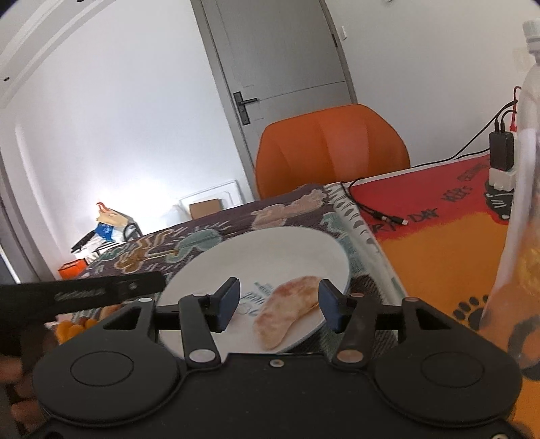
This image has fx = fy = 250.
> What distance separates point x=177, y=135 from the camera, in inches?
About 63.4 in.
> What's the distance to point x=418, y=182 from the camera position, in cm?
About 42.9 cm.
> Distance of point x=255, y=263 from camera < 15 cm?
No.
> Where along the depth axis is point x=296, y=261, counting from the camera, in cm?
About 28.7 cm.
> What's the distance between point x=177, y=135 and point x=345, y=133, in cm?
About 130.7 cm.
